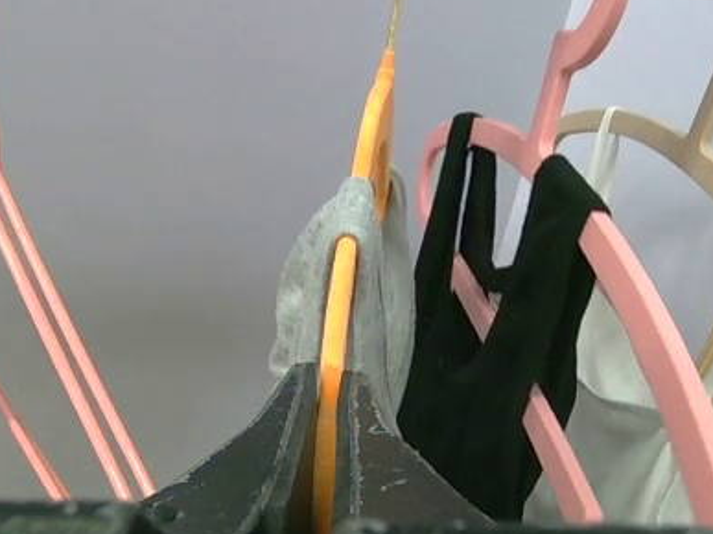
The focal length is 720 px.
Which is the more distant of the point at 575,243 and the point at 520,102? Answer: The point at 520,102.
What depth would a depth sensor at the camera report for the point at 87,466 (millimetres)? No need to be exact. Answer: 635 mm.
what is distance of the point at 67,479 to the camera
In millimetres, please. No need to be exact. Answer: 629 mm.
